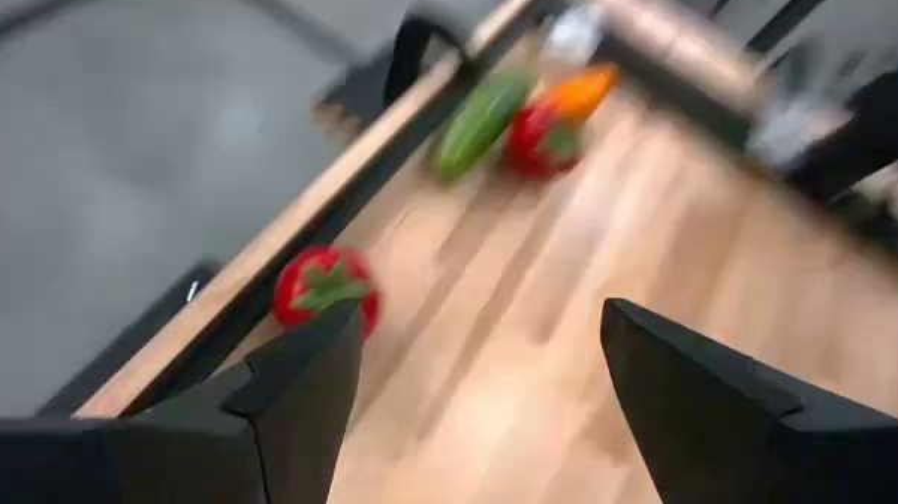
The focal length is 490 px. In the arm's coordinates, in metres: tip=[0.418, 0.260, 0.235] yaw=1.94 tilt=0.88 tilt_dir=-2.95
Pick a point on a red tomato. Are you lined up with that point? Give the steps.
Red tomato: pixel (327, 277)
Spot straight below the gripper: (383, 448)
Gap right in the image: about -0.046 m
Gap up in the image: about 0.085 m
Image right, in the arm's axes = (cos(yaw), sin(yaw)) = (cos(1.94), sin(1.94)) = (-0.361, 0.933)
Image up, in the arm's axes = (-sin(yaw), cos(yaw)) = (-0.933, -0.361)
Move = gap right * image right + gap up * image up = -0.046 * (-0.361, 0.933) + 0.085 * (-0.933, -0.361) = (-0.063, -0.074) m
New position = tip + move = (0.418, 0.260) + (-0.063, -0.074) = (0.355, 0.186) m
Distance to move = sqrt((-0.063)^2 + (-0.074)^2) = 0.097 m
Lined up (within 0.02 m)? 0.097 >= 0.02, so no
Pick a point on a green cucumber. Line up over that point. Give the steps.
Green cucumber: pixel (496, 99)
Spot straight below the gripper: (383, 448)
Gap right in the image: about 0.078 m
Gap up in the image: about 0.284 m
Image right, in the arm's axes = (cos(yaw), sin(yaw)) = (cos(1.94), sin(1.94)) = (-0.361, 0.933)
Image up, in the arm's axes = (-sin(yaw), cos(yaw)) = (-0.933, -0.361)
Move = gap right * image right + gap up * image up = 0.078 * (-0.361, 0.933) + 0.284 * (-0.933, -0.361) = (-0.293, -0.030) m
New position = tip + move = (0.418, 0.260) + (-0.293, -0.030) = (0.125, 0.230) m
Distance to move = sqrt((-0.293)^2 + (-0.030)^2) = 0.295 m
Lined up already (within 0.02 m)? 0.295 >= 0.02, so no
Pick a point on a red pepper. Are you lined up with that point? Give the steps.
Red pepper: pixel (542, 153)
Spot straight below the gripper: (383, 448)
Gap right in the image: about 0.114 m
Gap up in the image: about 0.225 m
Image right, in the arm's axes = (cos(yaw), sin(yaw)) = (cos(1.94), sin(1.94)) = (-0.361, 0.933)
Image up, in the arm's axes = (-sin(yaw), cos(yaw)) = (-0.933, -0.361)
Move = gap right * image right + gap up * image up = 0.114 * (-0.361, 0.933) + 0.225 * (-0.933, -0.361) = (-0.251, 0.025) m
New position = tip + move = (0.418, 0.260) + (-0.251, 0.025) = (0.167, 0.285) m
Distance to move = sqrt((-0.251)^2 + 0.025^2) = 0.252 m
Lined up (within 0.02 m)? 0.252 >= 0.02, so no
